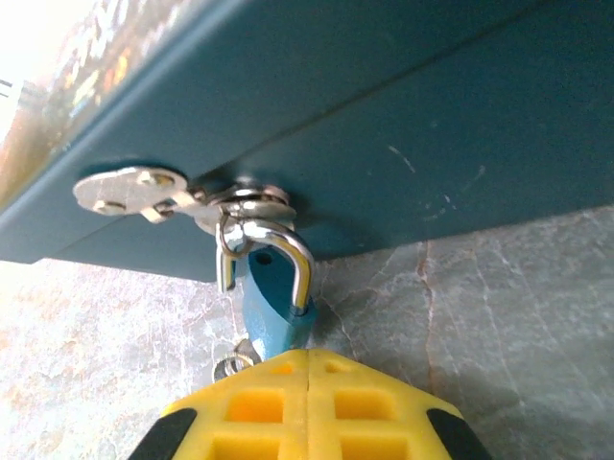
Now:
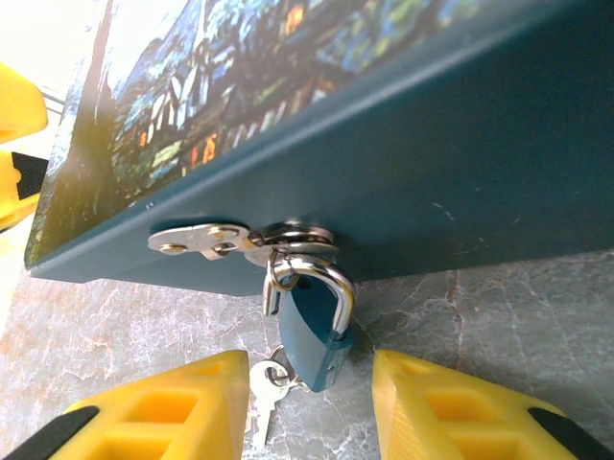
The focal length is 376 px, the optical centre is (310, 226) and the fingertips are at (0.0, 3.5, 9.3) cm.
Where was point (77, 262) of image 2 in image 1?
[12, 233]
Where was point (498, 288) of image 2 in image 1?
[469, 259]
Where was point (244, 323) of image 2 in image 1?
[212, 310]
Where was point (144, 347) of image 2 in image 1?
[113, 340]
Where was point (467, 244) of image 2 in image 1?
[434, 206]
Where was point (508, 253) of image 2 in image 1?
[479, 218]
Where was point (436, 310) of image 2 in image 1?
[406, 284]
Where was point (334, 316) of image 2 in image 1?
[293, 290]
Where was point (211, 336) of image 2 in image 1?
[180, 325]
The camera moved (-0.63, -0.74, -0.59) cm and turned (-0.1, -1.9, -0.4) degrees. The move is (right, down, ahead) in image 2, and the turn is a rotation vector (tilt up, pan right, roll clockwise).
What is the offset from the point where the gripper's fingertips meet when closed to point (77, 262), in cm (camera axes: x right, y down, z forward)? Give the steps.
Match in image 1: (12, 233)
Lens distortion: small
Without the rotation = (12, 233) rotated by (0.1, 1.9, 0.4) degrees = (32, 230)
Parallax in x = 32 - 77 = -45 px
Pixels from centre = 32 - 310 = -278 px
Depth = (focal length * move right - pixels from centre * move ahead) / parallax = (376 * (-0.63) - (-278) * (-0.59)) / (-45) = (-236.88 - 164.02) / (-45) = -400.9 / (-45) = 8.9 cm
Right of the camera = (x - centre x) * depth / focal length = (77 - 310) * 8.9 / 376 = -5.5 cm
Down from the camera = (y - centre y) * depth / focal length = (262 - 226) * 8.9 / 376 = 0.9 cm
From the fingertips = (right, down, depth) - fingertips = (-5.5, 0.9, 8.9) - (0.0, 3.5, 9.3) = (-5.5, -2.6, -0.4) cm
Would the fingertips close on that exact spot? no
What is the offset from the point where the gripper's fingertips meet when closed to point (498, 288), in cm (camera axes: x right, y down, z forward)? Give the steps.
Match in image 1: (469, 259)
Lens distortion: small
Without the rotation = (469, 259) rotated by (0.1, 1.9, 0.4) degrees = (484, 260)
Parallax in y = 260 - 288 = -28 px
Pixels from centre = 260 - 226 = 34 px
Depth = (focal length * move down - pixels from centre * move ahead) / parallax = (376 * (-0.74) - 34 * (-0.59)) / (-28) = (-278.24 - (-20.06)) / (-28) = -258.18 / (-28) = 9.2 cm
Right of the camera = (x - centre x) * depth / focal length = (498 - 310) * 9.2 / 376 = 4.6 cm
Down from the camera = (y - centre y) * depth / focal length = (288 - 226) * 9.2 / 376 = 1.5 cm
From the fingertips = (right, down, depth) - fingertips = (4.6, 1.5, 9.2) - (0.0, 3.5, 9.3) = (4.6, -2.0, -0.1) cm
Would the fingertips close on that exact spot? no
